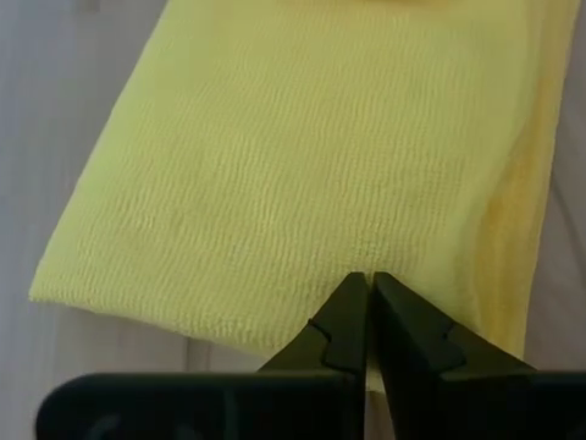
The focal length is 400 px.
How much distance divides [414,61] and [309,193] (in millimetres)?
58

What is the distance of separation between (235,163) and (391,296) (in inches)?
2.80

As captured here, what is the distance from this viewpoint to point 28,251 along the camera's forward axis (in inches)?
6.30

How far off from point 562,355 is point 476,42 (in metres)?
0.100

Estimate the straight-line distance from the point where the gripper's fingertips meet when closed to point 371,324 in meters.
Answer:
0.014

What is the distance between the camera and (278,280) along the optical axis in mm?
114

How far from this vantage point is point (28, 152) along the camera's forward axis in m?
0.180

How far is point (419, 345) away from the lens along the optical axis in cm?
6.5

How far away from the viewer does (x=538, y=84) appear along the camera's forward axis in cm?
11.9

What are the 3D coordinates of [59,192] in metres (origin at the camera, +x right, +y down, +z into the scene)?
(-0.092, -0.011, 0.167)

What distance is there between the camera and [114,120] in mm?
154

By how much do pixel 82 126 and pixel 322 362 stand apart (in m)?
0.162

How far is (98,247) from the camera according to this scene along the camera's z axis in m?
0.132

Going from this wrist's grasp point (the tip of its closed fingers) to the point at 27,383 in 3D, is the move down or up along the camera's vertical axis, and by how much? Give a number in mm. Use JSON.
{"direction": "down", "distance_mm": 34}

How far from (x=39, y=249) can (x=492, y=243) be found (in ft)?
0.526

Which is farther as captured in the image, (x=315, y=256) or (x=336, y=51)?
(x=336, y=51)

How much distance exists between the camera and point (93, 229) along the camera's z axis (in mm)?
136

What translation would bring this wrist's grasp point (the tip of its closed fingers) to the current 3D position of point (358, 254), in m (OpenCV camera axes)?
(-0.003, -0.010, 0.004)

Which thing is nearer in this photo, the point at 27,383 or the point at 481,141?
the point at 481,141

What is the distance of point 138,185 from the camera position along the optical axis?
0.138 meters

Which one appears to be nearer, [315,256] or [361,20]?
[315,256]

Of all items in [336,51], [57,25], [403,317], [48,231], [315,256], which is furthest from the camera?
[57,25]

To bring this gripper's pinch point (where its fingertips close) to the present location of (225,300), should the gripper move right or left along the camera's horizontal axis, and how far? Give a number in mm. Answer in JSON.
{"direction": "left", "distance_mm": 41}

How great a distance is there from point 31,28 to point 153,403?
0.241 metres

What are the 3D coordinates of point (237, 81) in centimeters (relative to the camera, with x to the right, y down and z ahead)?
(-2.0, -5.0, 14.6)

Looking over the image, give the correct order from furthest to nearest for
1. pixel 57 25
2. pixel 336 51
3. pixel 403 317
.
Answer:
pixel 57 25, pixel 336 51, pixel 403 317

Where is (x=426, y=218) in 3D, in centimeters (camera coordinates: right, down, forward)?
(3.9, -0.1, 11.1)
